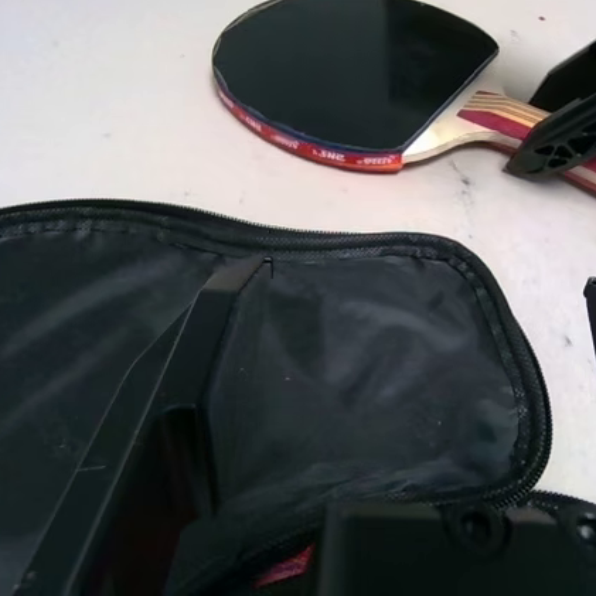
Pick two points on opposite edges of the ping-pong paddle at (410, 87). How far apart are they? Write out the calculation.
Physical span ≈ 17.8 cm
Edge pixels: (212, 59), (526, 104)
Span in pixels = √((526 − 212)² + (104 − 59)²) = 317 px
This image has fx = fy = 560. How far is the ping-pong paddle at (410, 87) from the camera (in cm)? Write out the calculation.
Distance = focal length × physical span ÷ span in pixels = 560 × 17.8 ÷ 317 = 31.4 cm
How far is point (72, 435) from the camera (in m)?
0.185
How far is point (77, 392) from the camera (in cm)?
19.4
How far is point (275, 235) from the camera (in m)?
0.239
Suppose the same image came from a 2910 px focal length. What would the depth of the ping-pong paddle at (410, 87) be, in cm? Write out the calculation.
Distance = focal length × physical span ÷ span in pixels = 2910 × 17.8 ÷ 317 = 163.4 cm
